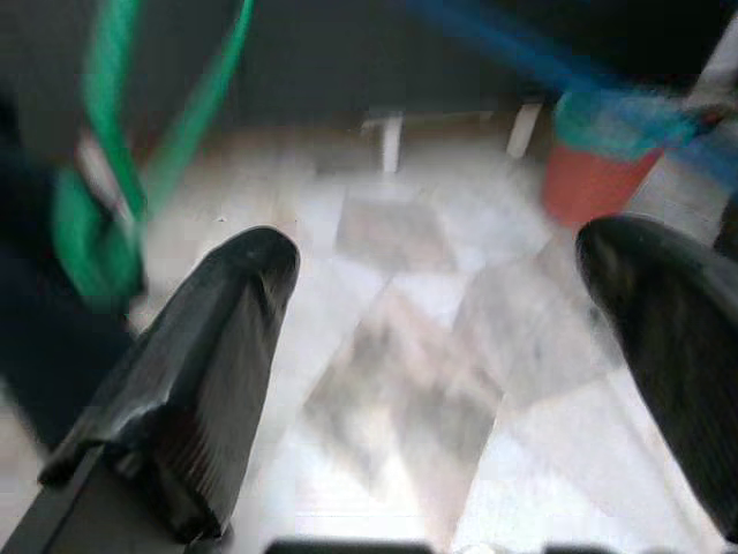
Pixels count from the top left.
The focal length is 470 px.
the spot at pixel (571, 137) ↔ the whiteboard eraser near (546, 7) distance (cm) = not in this picture
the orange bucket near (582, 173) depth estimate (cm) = 103.4
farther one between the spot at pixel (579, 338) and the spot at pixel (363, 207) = spot at pixel (363, 207)
